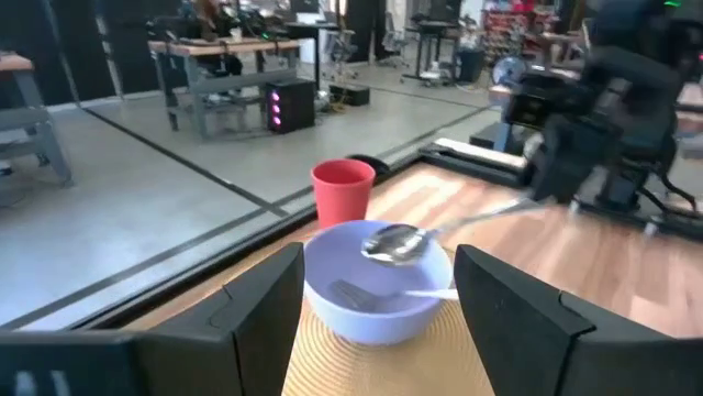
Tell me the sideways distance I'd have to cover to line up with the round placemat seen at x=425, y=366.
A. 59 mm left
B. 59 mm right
B
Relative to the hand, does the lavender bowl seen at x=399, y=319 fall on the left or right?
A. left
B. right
B
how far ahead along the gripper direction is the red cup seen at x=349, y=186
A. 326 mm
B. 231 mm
A
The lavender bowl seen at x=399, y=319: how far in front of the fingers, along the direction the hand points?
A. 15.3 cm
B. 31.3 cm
A
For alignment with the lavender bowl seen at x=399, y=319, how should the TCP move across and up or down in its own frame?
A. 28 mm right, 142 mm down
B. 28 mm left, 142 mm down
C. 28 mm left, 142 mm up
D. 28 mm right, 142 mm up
A
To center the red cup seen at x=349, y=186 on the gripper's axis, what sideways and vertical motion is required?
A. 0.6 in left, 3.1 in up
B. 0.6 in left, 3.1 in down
B
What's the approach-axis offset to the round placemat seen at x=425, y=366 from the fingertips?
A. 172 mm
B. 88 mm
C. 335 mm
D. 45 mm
A
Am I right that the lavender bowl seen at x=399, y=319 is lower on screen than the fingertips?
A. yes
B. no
A
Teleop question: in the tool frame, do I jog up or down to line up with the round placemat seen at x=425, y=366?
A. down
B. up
A
